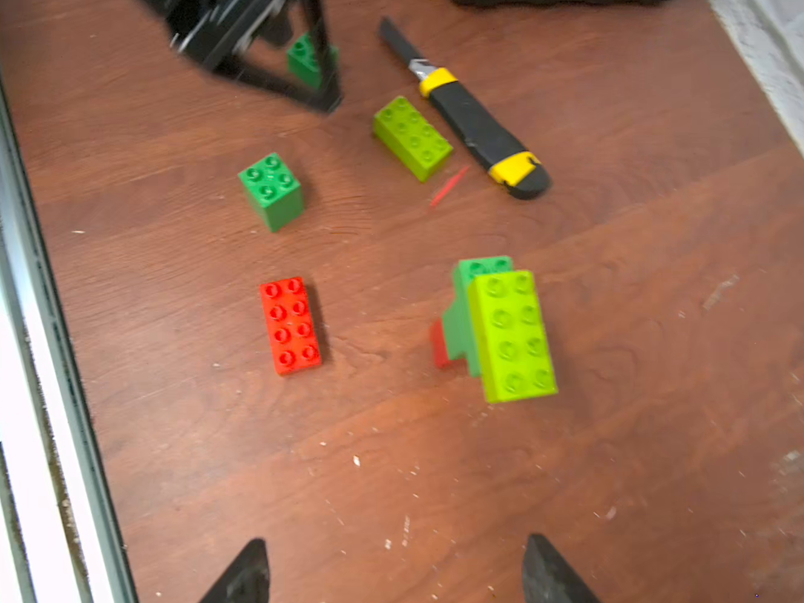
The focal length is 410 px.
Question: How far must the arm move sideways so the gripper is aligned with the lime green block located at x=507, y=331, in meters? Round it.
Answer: Maybe 0.05 meters to the right.

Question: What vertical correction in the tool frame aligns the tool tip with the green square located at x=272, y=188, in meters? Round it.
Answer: The gripper should go 0.04 meters up.

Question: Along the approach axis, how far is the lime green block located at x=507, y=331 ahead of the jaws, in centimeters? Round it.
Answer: About 13 centimeters.

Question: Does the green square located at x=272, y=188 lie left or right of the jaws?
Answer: From what I can see, left.

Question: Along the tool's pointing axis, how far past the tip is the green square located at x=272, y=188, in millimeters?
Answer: Something like 237 millimeters.

